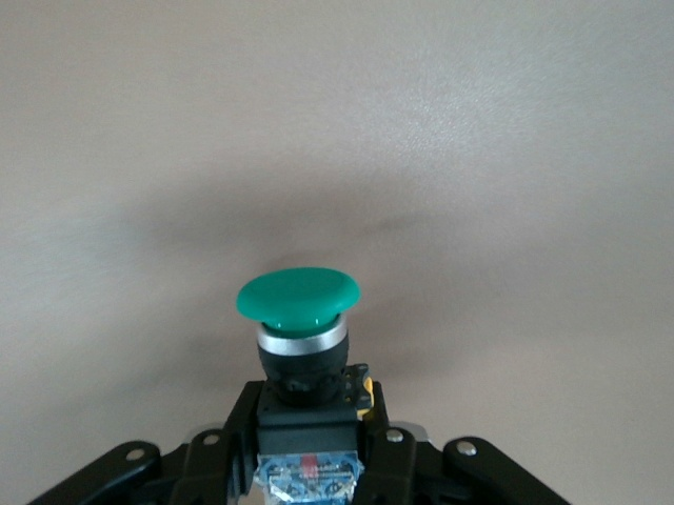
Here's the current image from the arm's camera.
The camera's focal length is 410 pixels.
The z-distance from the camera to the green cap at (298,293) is 13 centimetres.
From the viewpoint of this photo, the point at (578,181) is 18 centimetres away.
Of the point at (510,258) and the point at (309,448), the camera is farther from the point at (510,258).
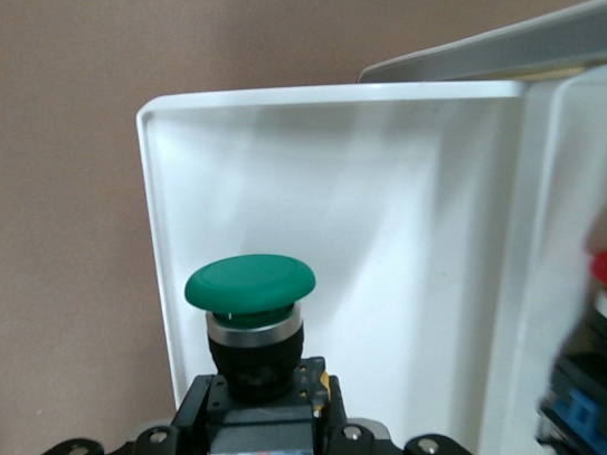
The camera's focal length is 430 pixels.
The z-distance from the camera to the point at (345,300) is 22 centimetres.
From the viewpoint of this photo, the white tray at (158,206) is 17 centimetres away.
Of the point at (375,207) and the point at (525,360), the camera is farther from the point at (375,207).
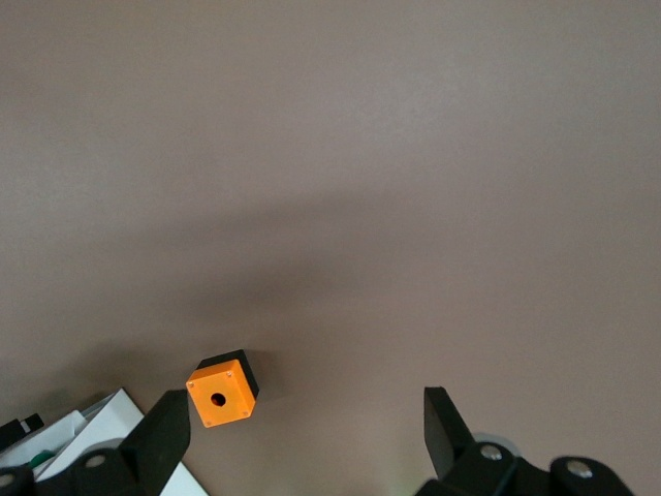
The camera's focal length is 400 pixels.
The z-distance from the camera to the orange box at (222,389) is 57 centimetres.
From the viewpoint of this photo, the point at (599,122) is 51 centimetres away.
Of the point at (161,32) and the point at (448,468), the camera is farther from the point at (161,32).
